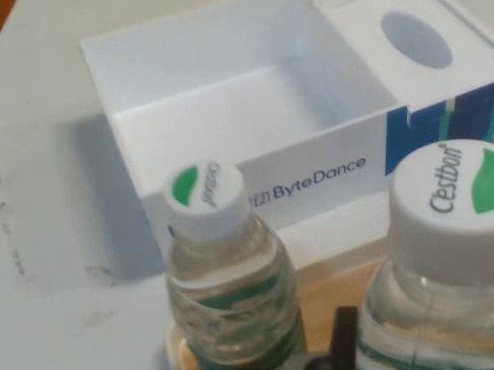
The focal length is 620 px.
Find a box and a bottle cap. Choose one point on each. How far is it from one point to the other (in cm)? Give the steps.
Box: pixel (309, 85), depth ~ 57.8 cm
Bottle cap: pixel (205, 197), depth ~ 23.8 cm
Offset in the image plane ~ 12.6 cm
Depth offset = 57.8 - 23.8 = 34.0 cm
Distance = sqrt(offset in the image plane**2 + depth offset**2) = sqrt(12.6**2 + 34.0**2) = 36.3 cm
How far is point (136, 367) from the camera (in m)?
0.397
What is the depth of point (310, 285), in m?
0.428
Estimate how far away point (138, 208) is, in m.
0.486
